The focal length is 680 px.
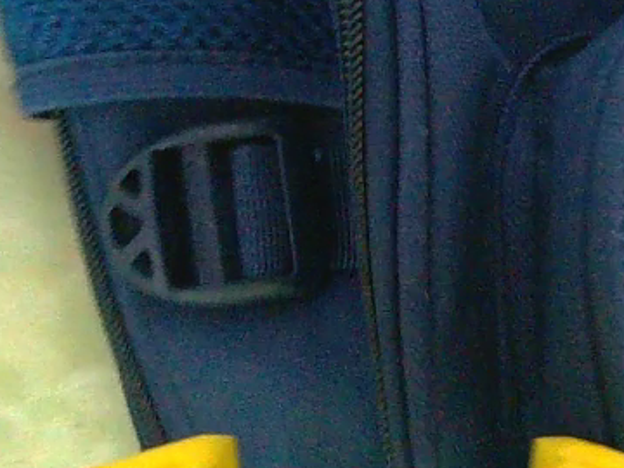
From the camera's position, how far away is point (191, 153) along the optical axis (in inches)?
5.26

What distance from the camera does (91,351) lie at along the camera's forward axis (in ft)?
0.54

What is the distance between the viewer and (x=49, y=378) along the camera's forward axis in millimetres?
162

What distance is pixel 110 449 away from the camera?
16.9 centimetres

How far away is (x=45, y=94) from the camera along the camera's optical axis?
13.4 cm

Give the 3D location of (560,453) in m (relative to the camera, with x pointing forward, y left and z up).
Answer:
(0.082, -0.031, -0.027)

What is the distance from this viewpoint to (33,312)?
0.525 feet

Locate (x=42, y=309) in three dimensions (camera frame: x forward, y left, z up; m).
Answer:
(0.161, 0.061, -0.017)

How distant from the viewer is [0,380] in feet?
0.52

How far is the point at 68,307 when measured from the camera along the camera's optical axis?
0.16 m

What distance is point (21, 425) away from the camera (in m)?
0.16
